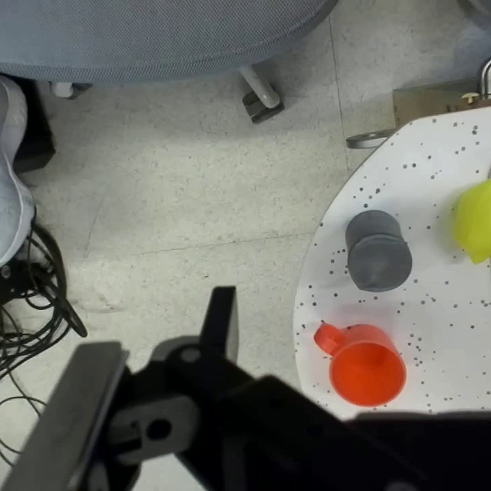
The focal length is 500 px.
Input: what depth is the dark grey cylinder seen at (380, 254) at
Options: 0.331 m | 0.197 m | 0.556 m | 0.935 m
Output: 0.331 m
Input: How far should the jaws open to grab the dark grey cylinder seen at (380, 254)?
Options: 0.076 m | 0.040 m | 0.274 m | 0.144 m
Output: 0.040 m
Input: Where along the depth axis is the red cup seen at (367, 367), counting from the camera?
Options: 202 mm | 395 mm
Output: 395 mm
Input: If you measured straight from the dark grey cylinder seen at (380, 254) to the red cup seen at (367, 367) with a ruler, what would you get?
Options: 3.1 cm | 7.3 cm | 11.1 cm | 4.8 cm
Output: 11.1 cm
